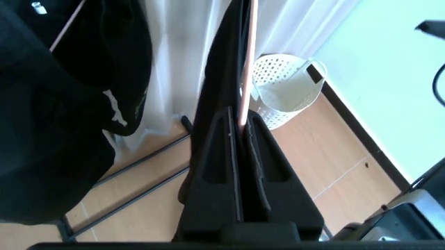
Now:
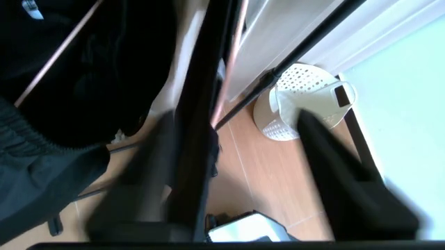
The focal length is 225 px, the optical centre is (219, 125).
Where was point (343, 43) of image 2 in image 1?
[300, 25]
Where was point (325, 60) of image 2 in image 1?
[291, 47]
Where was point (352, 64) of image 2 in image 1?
[316, 46]
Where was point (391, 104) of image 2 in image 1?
[361, 71]
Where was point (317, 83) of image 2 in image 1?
[290, 69]
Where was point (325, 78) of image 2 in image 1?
[295, 62]
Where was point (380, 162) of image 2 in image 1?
[369, 127]
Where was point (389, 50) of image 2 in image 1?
[344, 25]
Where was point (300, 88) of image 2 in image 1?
[277, 78]
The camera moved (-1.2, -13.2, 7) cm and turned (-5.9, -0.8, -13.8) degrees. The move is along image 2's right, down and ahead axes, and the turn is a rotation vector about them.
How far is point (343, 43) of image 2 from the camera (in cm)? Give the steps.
Match in image 1: (300, 25)
Lens distortion: small
With the camera's turn undone = (300, 25) rotated by (5.9, 0.8, 13.8) degrees = (333, 20)
Parallax in y = 20 - 43 = -23 px
Pixels from centre = 20 - 125 = -105 px
Depth = (focal length * move down - pixels from centre * move ahead) / parallax = (225 * (-13.2) - (-105) * 7) / (-23) = (-2970 - (-735)) / (-23) = -2235 / (-23) = 97.2 cm
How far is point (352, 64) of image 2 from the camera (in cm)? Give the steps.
Match in image 1: (316, 46)
Lens distortion: small
With the camera's turn undone = (316, 46) rotated by (5.9, 0.8, 13.8) degrees = (343, 46)
Parallax in y = 46 - 64 = -18 px
Pixels from centre = 46 - 125 = -79 px
Depth = (focal length * move down - pixels from centre * move ahead) / parallax = (225 * (-13.2) - (-79) * 7) / (-18) = (-2970 - (-553)) / (-18) = -2417 / (-18) = 134.3 cm
